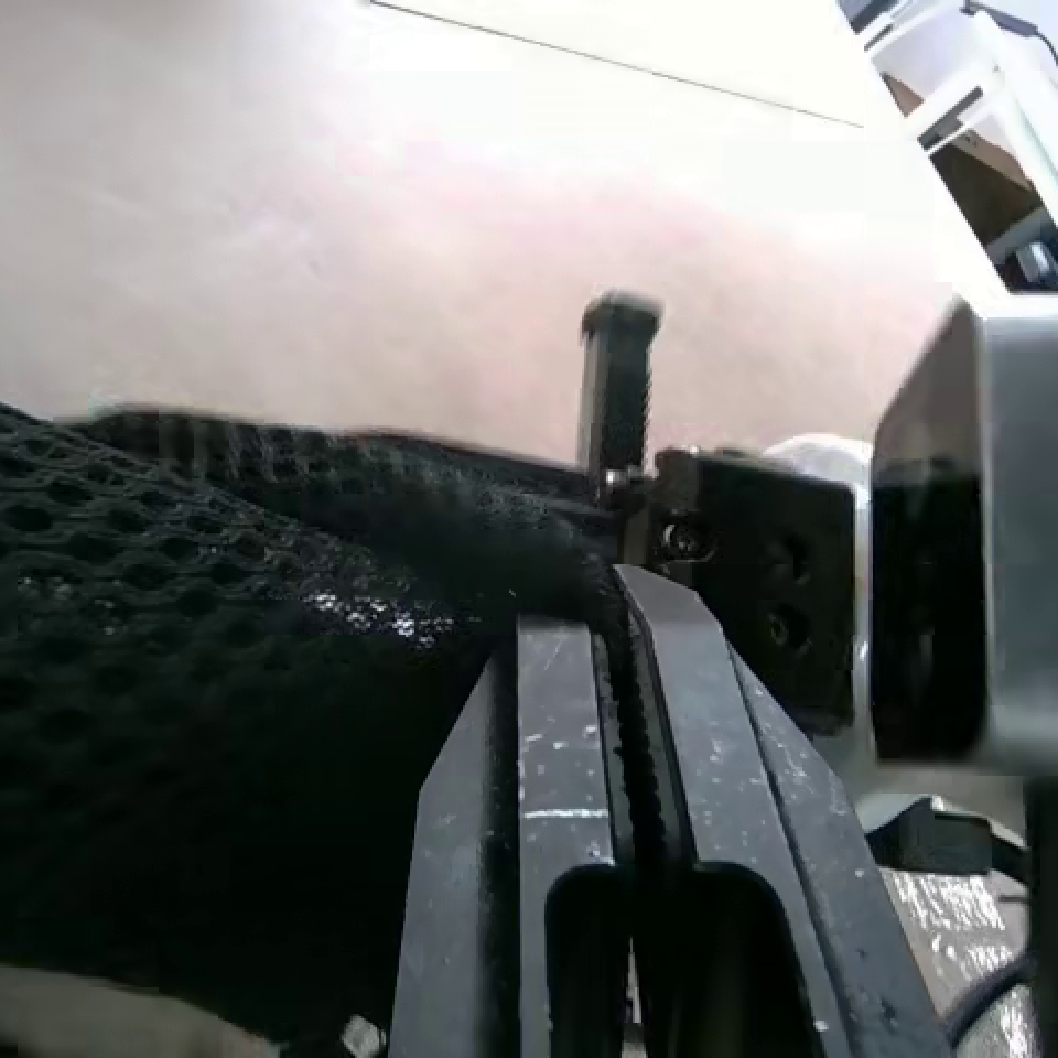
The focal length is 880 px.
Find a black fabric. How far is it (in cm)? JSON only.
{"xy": [142, 662], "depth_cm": 7.7}
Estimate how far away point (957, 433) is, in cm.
9.1
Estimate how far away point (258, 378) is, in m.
0.176
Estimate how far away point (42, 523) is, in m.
0.080
